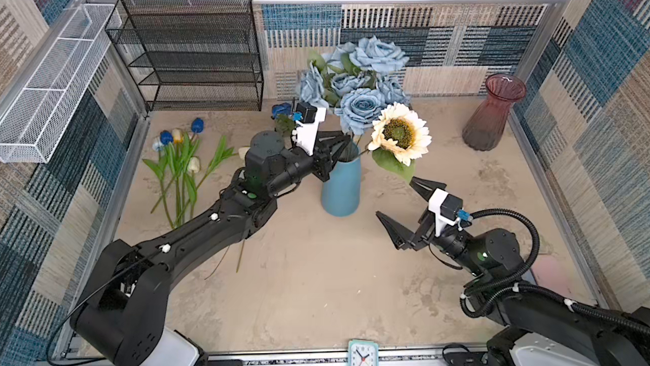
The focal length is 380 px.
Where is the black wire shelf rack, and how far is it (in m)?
(180, 53), 1.122 m
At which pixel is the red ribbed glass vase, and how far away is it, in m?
(484, 128), 1.050 m
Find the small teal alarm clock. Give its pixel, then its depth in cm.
(362, 356), 75.8 cm
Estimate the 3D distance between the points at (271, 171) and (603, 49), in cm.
81.9
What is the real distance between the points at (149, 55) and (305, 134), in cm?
65.6
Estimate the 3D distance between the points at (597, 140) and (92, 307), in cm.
105.8
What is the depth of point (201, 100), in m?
1.25
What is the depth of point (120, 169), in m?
1.13
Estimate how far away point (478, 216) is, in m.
0.62
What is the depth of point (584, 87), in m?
0.95
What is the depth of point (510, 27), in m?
1.09
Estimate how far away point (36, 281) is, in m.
0.78
